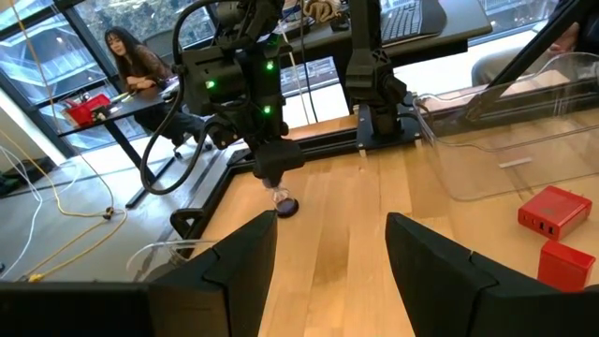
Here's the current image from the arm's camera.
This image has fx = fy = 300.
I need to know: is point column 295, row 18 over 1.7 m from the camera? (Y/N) N.
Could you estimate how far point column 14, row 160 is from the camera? 3.90 m.
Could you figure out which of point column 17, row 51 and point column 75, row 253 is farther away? Point column 17, row 51.
